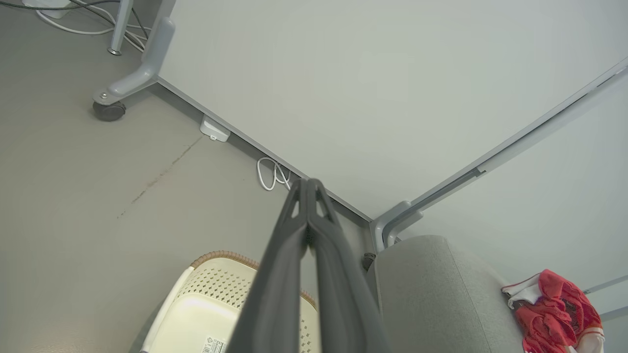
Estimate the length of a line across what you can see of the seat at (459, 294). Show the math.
Actual size ≈ 30.6 cm
Endpoints: (377, 294), (505, 294)
Apparent size = 505 − 377 = 128 px
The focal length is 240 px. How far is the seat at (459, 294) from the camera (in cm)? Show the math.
Depth = focal length × actual size / apparent size = 240 × 30.6 / 128 = 57.4 cm
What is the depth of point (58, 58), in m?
0.599
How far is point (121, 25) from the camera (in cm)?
70.2
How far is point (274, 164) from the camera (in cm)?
91.4
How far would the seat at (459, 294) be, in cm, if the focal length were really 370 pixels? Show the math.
Depth = focal length × actual size / apparent size = 370 × 30.6 / 128 = 88.5 cm
